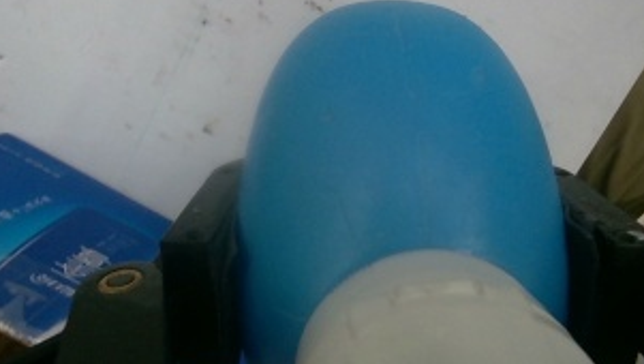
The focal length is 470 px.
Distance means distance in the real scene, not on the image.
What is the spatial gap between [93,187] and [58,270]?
110mm

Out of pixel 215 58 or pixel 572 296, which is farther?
pixel 215 58

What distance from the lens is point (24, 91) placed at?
0.341m

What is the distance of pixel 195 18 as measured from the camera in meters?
0.326

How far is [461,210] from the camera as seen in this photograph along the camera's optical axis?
73 mm

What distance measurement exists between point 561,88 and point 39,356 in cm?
35.1

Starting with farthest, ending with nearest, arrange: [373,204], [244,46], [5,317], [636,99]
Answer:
[636,99] → [244,46] → [5,317] → [373,204]

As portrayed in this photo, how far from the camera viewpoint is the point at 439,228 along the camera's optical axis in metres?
0.072

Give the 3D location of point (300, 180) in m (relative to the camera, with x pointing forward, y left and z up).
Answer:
(0.079, 0.004, 0.000)

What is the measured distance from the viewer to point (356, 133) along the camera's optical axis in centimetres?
7.8

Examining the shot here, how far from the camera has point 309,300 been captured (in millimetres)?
74

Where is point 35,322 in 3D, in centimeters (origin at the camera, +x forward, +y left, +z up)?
(20.6, 12.2, -6.0)

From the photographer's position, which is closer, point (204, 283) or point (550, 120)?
point (204, 283)

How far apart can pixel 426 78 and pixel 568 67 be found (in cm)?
30.0

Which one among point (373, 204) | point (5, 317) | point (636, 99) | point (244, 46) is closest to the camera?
point (373, 204)

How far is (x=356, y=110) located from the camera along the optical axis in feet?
0.261

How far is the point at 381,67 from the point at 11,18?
351 mm

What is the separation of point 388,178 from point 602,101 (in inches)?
12.92

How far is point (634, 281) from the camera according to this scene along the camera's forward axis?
73 millimetres

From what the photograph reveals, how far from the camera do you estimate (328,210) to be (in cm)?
7.6

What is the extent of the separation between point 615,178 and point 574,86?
0.201 metres

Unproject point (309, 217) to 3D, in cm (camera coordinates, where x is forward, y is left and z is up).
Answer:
(7.7, 0.2, -0.6)

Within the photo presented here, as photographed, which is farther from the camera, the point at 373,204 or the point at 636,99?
the point at 636,99
